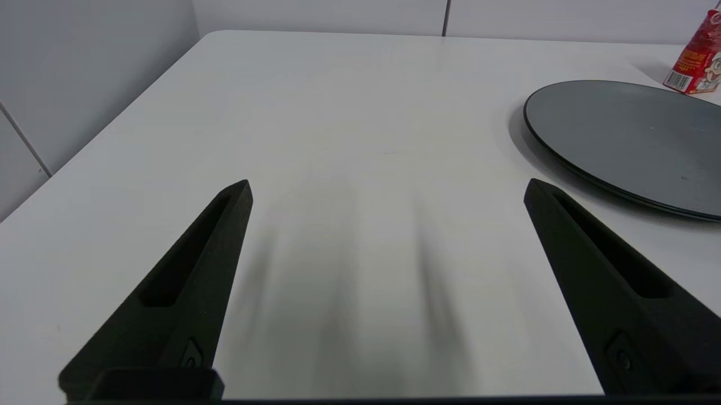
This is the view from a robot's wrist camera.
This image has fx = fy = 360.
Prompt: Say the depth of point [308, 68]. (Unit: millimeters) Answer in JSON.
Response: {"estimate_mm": 468}

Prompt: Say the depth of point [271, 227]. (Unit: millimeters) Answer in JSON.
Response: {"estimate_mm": 251}

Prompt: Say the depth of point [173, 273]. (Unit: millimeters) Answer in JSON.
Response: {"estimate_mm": 83}

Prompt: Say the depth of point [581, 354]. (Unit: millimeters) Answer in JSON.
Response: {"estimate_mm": 187}

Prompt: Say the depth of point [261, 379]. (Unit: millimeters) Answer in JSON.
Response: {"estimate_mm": 174}

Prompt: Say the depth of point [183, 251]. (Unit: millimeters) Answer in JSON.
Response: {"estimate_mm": 87}

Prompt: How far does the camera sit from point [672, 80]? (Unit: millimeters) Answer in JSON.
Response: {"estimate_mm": 456}

